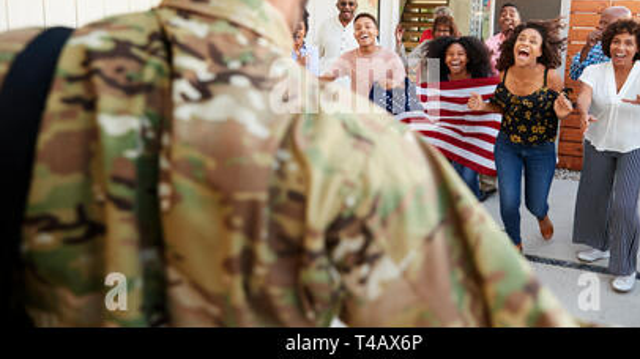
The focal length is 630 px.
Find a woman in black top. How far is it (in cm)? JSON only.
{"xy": [527, 123], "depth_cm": 392.2}
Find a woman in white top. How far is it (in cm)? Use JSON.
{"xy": [617, 148], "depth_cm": 377.6}
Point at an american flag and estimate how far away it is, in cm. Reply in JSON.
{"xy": [448, 118], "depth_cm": 464.7}
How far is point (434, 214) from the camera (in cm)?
145.8
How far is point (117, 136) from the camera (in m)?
1.450
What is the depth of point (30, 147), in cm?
144.5
